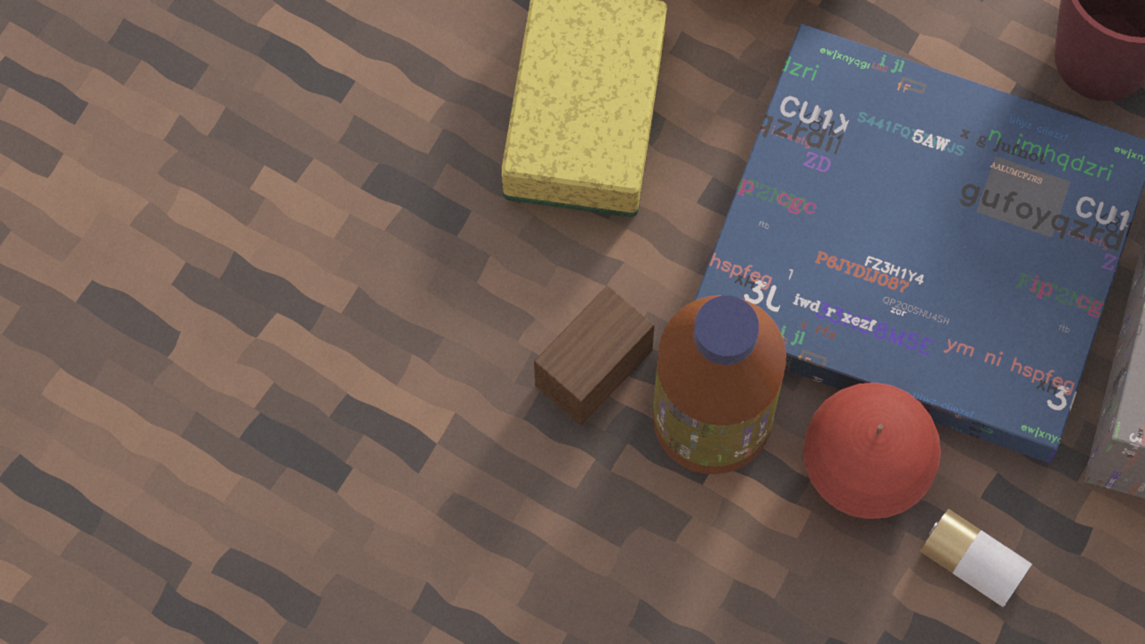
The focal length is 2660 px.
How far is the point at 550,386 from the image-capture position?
4.452ft

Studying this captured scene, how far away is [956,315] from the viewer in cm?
136.6

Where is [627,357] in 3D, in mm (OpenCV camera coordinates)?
(28, 18, 1349)

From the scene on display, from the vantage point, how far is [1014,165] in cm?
139.3

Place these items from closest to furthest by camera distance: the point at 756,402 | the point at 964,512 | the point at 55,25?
the point at 756,402
the point at 964,512
the point at 55,25

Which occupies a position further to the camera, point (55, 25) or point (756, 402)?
point (55, 25)

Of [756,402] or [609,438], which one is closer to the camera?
[756,402]

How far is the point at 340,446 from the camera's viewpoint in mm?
1370

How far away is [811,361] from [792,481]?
6.3 centimetres

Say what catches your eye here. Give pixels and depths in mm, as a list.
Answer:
- battery (975,557): 1324 mm
- sponge (584,105): 1392 mm

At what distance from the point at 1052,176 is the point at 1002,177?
2.6 centimetres

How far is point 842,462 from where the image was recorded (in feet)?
4.29

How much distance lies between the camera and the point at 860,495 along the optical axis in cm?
131.0

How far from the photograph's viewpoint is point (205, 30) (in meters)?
1.45

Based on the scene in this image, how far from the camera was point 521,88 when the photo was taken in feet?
4.58

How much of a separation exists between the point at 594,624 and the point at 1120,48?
395 millimetres

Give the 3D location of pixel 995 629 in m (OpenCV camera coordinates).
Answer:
(0.213, 0.155, 1.338)

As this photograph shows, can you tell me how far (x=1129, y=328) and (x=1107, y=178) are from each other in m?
0.09
